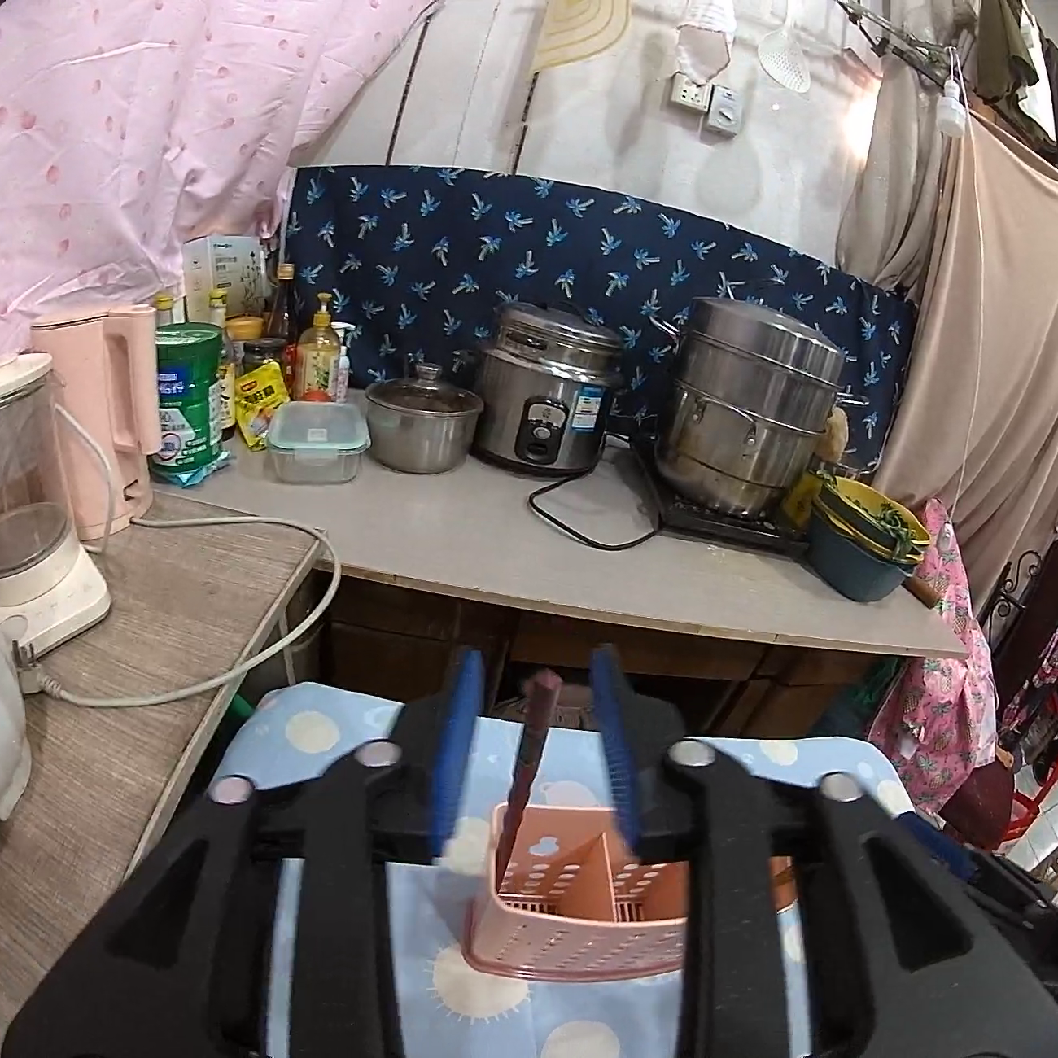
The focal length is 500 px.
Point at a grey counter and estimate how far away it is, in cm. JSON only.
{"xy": [533, 554], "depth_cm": 63.2}
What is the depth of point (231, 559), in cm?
43.9
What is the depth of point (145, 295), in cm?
53.3
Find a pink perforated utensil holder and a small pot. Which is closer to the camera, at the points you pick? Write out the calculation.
Pink perforated utensil holder: pixel (581, 911), depth: about 23.9 cm
Small pot: pixel (418, 415), depth: about 70.9 cm
Compare the depths: 23.9 < 70.9
Closer to the camera: pink perforated utensil holder
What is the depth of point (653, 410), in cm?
108.0
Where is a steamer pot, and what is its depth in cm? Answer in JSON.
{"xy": [753, 406], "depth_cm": 67.3}
